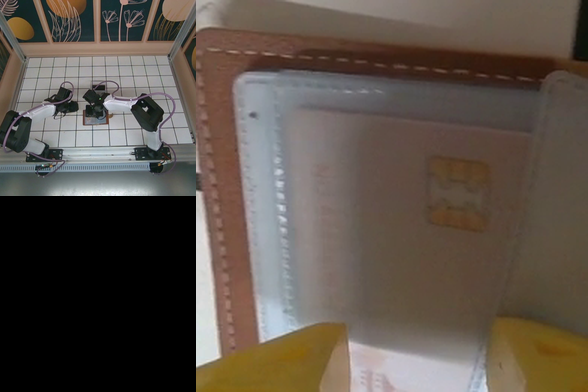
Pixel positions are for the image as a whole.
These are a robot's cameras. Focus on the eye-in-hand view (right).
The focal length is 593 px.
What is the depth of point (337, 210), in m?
0.093
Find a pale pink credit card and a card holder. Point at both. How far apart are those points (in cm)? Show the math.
Pale pink credit card: at (380, 235), depth ≈ 9.2 cm
Card holder: at (216, 204), depth ≈ 10.6 cm
Offset across the image ≈ 3.0 cm
Depth offset = 10.6 − 9.2 = 1.4 cm
Total distance = √(offset across the image² + depth offset²) = √(3.0² + 1.4²) = 3.3 cm
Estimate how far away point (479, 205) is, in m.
0.085
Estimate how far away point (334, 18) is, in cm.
9.2
